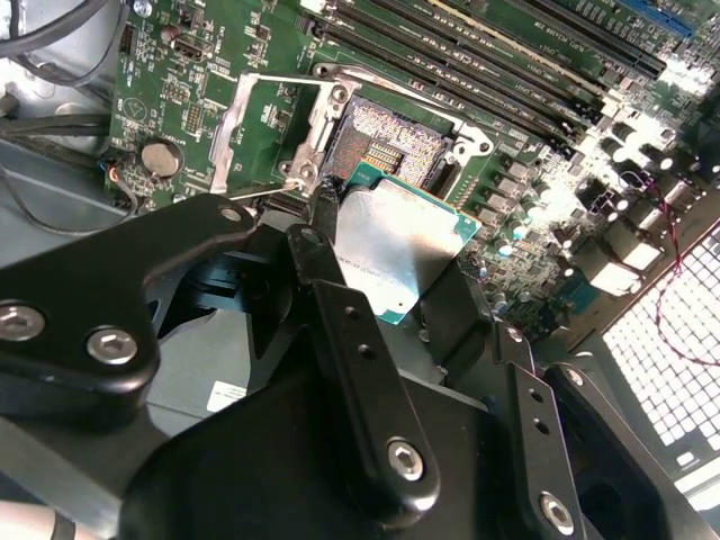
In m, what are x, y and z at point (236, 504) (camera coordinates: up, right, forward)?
(-0.030, -0.015, 0.055)

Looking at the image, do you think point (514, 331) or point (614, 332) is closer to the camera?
point (514, 331)

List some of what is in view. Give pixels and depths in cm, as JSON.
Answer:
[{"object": "socket", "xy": [388, 140], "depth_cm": 23.9}]

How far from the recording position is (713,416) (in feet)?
0.640

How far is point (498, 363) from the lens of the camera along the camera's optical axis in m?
0.108

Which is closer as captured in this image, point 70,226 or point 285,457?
point 285,457

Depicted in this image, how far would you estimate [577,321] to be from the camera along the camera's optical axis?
0.948 ft

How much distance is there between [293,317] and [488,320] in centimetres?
5.8

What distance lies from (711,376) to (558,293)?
10.5cm

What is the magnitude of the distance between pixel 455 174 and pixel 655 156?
107mm

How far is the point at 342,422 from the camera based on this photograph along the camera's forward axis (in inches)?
2.70

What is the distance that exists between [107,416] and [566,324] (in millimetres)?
286

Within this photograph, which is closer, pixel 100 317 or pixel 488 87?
pixel 100 317

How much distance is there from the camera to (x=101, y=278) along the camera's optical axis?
0.072m

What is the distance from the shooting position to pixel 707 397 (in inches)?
7.90

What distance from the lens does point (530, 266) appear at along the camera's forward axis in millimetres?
286

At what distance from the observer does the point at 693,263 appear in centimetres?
23.0

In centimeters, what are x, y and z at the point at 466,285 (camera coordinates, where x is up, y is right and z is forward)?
(-0.5, 3.3, 13.7)
